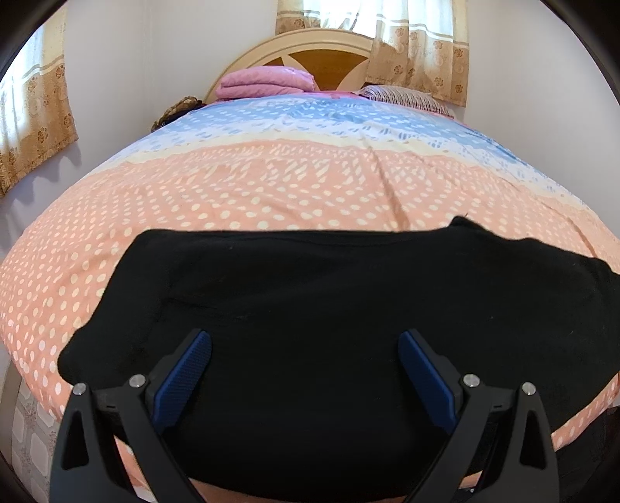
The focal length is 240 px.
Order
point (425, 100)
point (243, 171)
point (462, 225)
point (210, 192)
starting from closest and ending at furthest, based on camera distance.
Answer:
1. point (462, 225)
2. point (210, 192)
3. point (243, 171)
4. point (425, 100)

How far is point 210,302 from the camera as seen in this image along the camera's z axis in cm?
11.8

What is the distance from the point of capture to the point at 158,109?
149.2cm

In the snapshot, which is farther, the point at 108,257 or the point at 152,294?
the point at 108,257

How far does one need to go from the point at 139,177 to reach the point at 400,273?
39.9cm

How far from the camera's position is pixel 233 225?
0.634ft

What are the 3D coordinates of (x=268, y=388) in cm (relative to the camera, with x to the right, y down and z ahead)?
(-1.4, 5.2, 8.8)

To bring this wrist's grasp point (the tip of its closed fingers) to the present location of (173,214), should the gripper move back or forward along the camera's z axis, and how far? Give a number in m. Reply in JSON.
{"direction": "forward", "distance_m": 0.078}

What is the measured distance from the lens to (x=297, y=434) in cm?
7.4

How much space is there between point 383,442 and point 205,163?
0.37 meters

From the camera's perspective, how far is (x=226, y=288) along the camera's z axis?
0.403ft

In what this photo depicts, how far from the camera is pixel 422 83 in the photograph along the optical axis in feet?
3.95

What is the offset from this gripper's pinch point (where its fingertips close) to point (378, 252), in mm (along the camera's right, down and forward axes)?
(46, -42, 9)

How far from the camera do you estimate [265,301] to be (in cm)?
11.7

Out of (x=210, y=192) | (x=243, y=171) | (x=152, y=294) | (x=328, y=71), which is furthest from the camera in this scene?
(x=328, y=71)

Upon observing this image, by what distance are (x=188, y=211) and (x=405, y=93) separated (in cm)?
161.2

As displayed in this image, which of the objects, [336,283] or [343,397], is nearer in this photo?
[343,397]

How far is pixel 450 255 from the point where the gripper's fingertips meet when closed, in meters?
0.10

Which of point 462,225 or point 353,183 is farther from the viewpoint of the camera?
point 353,183

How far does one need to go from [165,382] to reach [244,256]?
0.08 m

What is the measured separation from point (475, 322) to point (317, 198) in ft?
0.58

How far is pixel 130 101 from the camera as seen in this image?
112.3cm

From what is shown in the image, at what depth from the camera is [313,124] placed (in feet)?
1.54

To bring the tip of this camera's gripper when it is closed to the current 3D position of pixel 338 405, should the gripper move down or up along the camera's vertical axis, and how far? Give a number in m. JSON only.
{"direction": "down", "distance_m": 0.023}

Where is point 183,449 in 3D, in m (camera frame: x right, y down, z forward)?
(-0.049, 0.076, 0.065)

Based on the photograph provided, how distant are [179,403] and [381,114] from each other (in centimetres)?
87.9

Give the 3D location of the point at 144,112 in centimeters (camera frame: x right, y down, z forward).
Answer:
(-132.0, -126.5, 133.3)
